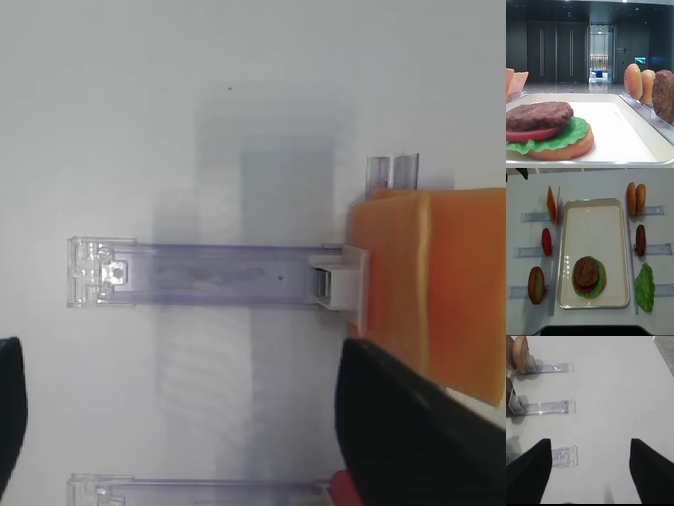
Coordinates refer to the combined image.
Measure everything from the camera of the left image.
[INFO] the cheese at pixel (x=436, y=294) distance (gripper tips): 134mm.
